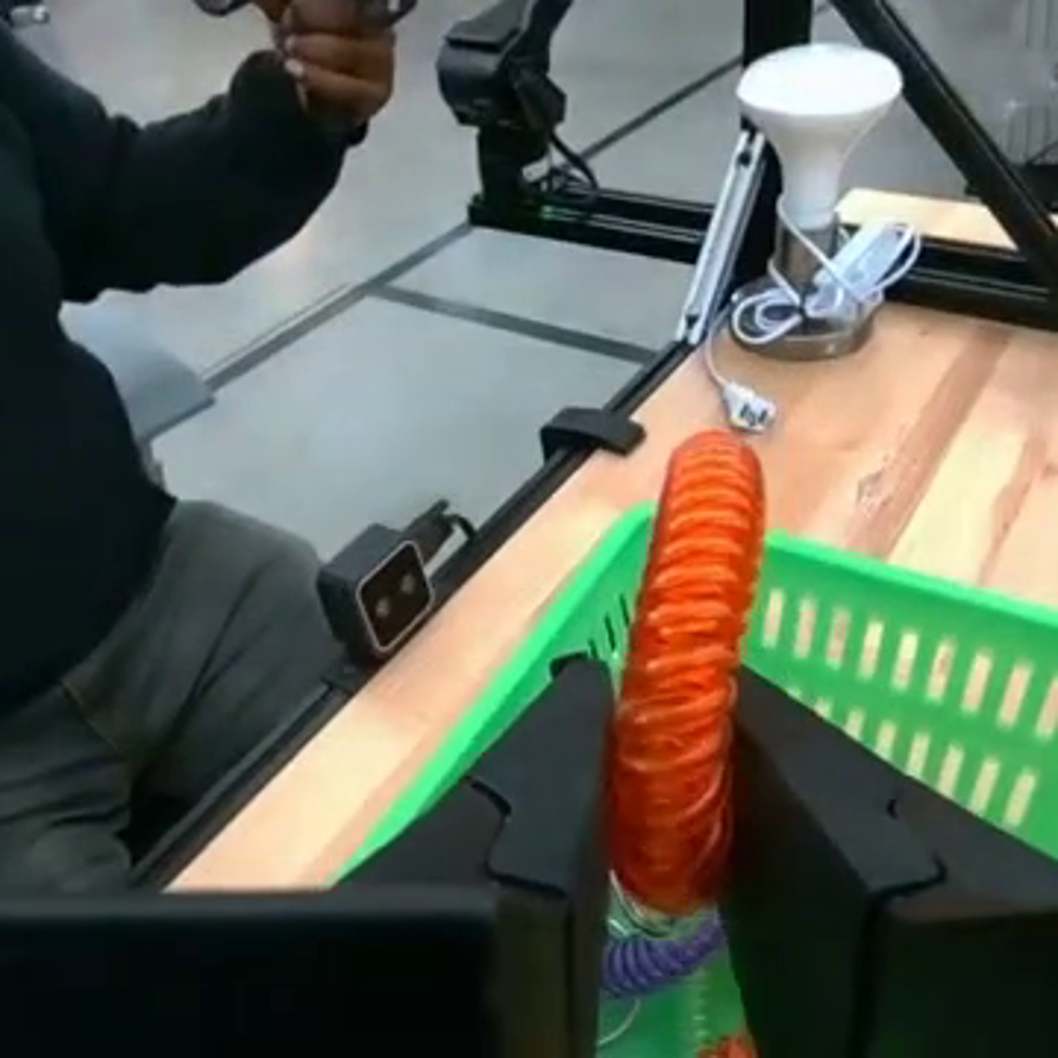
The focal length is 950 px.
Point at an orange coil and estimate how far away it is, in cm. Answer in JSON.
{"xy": [674, 730], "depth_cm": 8.4}
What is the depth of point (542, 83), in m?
0.74
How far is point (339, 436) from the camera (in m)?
2.12
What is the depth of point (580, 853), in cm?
6.4
